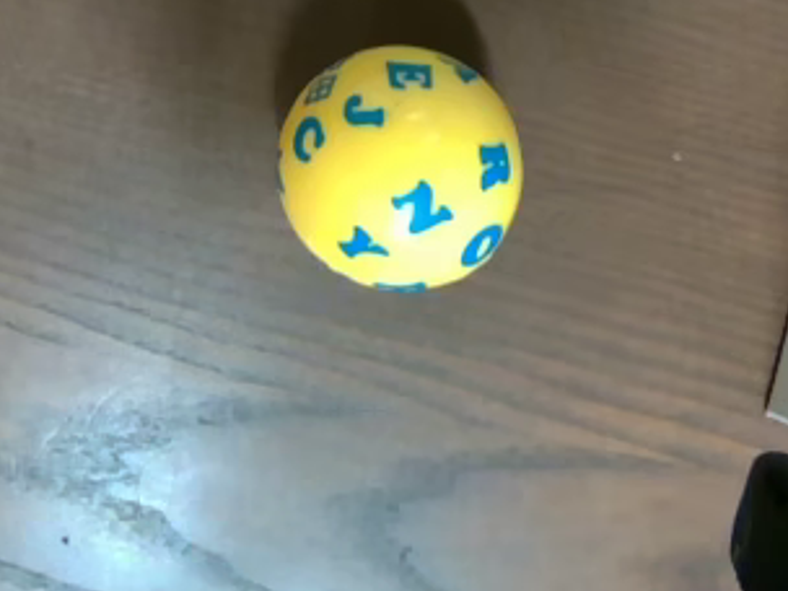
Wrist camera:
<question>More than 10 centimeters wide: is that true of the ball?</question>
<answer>No.</answer>
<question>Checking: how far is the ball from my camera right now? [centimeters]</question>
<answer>20.0</answer>
